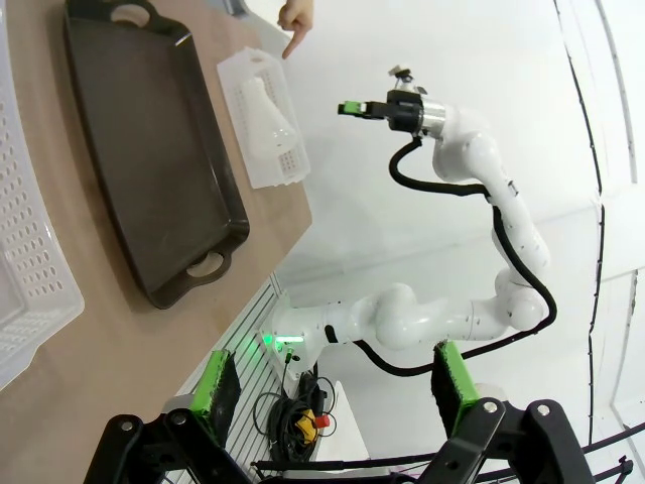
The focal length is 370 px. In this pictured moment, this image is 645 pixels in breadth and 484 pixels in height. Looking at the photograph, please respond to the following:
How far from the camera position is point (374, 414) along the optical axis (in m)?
2.168

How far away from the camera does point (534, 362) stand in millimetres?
1834

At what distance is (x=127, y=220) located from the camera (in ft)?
1.248

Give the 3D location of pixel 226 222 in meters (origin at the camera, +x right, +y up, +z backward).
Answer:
(-0.161, 0.040, -0.599)

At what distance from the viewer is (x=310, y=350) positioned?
100.4 centimetres

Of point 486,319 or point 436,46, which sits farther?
point 436,46

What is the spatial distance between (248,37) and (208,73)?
323mm

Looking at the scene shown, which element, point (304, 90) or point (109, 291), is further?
point (304, 90)

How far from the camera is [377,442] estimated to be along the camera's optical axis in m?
2.270

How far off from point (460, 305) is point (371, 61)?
3.680 feet

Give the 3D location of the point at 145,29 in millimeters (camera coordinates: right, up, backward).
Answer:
(-268, 329, -442)

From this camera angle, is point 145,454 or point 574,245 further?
point 574,245

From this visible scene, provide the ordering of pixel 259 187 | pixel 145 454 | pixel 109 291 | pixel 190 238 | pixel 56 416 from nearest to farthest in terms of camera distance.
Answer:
pixel 145 454 < pixel 56 416 < pixel 109 291 < pixel 190 238 < pixel 259 187

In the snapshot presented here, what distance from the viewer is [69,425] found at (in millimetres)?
243

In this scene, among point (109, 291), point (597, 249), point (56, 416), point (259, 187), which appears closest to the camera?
point (56, 416)

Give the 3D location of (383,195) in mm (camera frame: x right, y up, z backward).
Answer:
(301, 249, -1758)

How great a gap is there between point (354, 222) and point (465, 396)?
1768mm

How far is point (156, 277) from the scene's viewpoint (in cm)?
41.2

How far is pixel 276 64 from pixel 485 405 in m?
0.831

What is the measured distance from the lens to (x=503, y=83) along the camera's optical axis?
136.0 cm

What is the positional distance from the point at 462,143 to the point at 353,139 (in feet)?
3.283

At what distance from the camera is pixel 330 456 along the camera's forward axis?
1.124 m

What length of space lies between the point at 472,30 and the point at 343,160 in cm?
86.6
